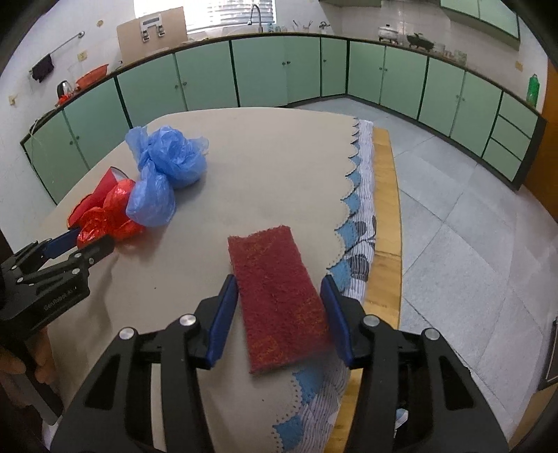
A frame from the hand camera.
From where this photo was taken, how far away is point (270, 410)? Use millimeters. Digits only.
88
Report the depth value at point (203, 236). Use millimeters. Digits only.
177
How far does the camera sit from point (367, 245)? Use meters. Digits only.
0.157
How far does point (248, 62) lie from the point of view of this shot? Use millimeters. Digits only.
1301
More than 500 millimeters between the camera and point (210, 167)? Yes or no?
No.
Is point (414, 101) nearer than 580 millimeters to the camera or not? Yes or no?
No.
